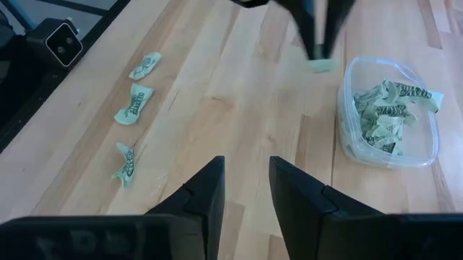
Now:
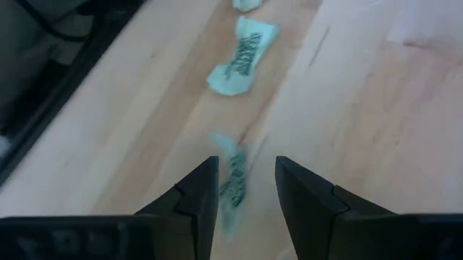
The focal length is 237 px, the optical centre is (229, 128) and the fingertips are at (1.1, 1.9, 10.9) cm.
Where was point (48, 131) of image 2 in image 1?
[2, 156]
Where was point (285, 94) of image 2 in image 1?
[156, 123]
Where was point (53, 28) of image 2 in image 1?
out of view
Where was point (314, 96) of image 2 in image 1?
[169, 124]
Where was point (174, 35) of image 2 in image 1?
[93, 91]
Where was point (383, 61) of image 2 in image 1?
[201, 106]
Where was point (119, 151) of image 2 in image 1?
[61, 159]
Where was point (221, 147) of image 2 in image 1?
[121, 149]
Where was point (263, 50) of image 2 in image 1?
[145, 101]
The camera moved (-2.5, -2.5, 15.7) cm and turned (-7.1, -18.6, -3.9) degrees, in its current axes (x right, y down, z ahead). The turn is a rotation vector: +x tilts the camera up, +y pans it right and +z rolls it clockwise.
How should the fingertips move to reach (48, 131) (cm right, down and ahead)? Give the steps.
In image 1: (2, 156)
Lens distortion: small
Corrected for the turn = (2, 156) rotated by (7.1, 18.6, 3.9) degrees = (118, 114)
Parallax in x = 118 − 48 = 70 px
Pixels from centre = 118 − 229 = -111 px
Depth = (focal length × move right − pixels from centre × move ahead) ÷ parallax = (237 × (-2.5) − (-111) × 15.7) ÷ 70 = (-592.5 − (-1742.7)) ÷ 70 = 1150.2 ÷ 70 = 16.4 cm
Right of the camera ≈ -12.7 cm
Down from the camera ≈ 0.2 cm
Offset = (right, down, depth) − fingertips = (-12.7, 0.2, 16.4) − (1.1, 1.9, 10.9) = (-13.8, -1.7, 5.5) cm
Would closing now pinch that exact spot? no
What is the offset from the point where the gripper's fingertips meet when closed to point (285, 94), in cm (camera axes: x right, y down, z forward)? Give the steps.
In image 1: (156, 123)
Lens distortion: small
Corrected for the turn = (156, 123) rotated by (7.1, 18.6, 3.9) degrees = (236, 92)
Parallax in x = 236 − 285 = -49 px
Pixels from centre = 236 − 229 = 7 px
Depth = (focal length × move right − pixels from centre × move ahead) ÷ parallax = (237 × (-2.5) − 7 × 15.7) ÷ (-49) = (-592.5 − 109.9) ÷ (-49) = -702.4 ÷ (-49) = 14.3 cm
Right of the camera = (x − centre x) × depth ÷ focal length = (285 − 229) × 14.3 ÷ 237 = 3.4 cm
Down from the camera = (y − centre y) × depth ÷ focal length = (94 − 128) × 14.3 ÷ 237 = -2.1 cm
Offset = (right, down, depth) − fingertips = (3.4, -2.1, 14.3) − (1.1, 1.9, 10.9) = (2.3, -4.0, 3.4) cm
Would closing now pinch that exact spot? no
